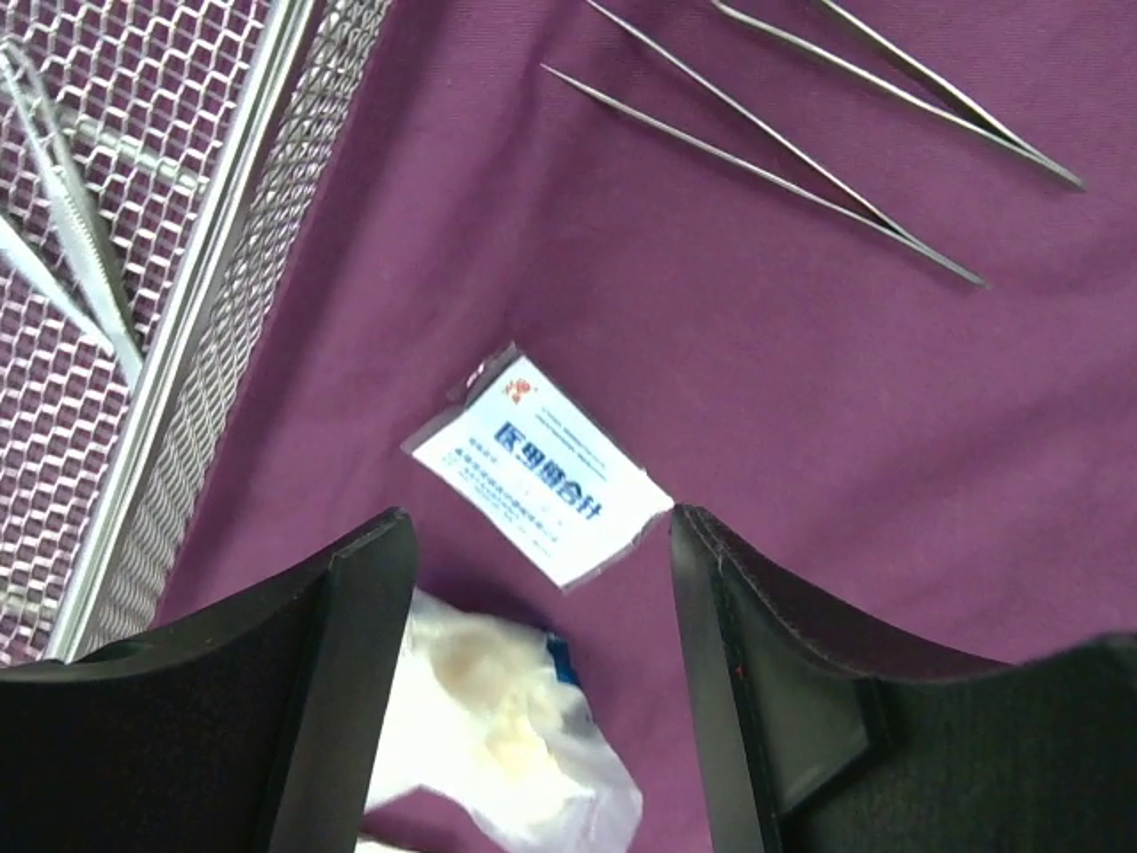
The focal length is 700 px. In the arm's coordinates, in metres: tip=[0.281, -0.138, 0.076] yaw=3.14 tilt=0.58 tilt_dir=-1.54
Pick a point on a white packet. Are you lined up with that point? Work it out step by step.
White packet: pixel (519, 452)
Where the gripper would land: (551, 447)
Gap right in the picture: about -0.009 m
Gap up in the picture: about -0.001 m
Picture right, in the arm's axes = (cos(yaw), sin(yaw)) = (cos(3.14), sin(3.14)) = (-1.000, 0.002)
Picture up, in the arm's axes = (-sin(yaw), cos(yaw)) = (-0.002, -1.000)
Move = gap right * picture right + gap up * picture up = -0.009 * (-1.000, 0.002) + (-0.001) * (-0.002, -1.000) = (0.009, 0.001) m
Goal = tip + move = (0.281, -0.138) + (0.009, 0.001) = (0.290, -0.137) m
Length of the move = sqrt(0.009^2 + 0.001^2) = 0.009 m
Lined up (within 0.02 m)? 0.009 < 0.02, so yes
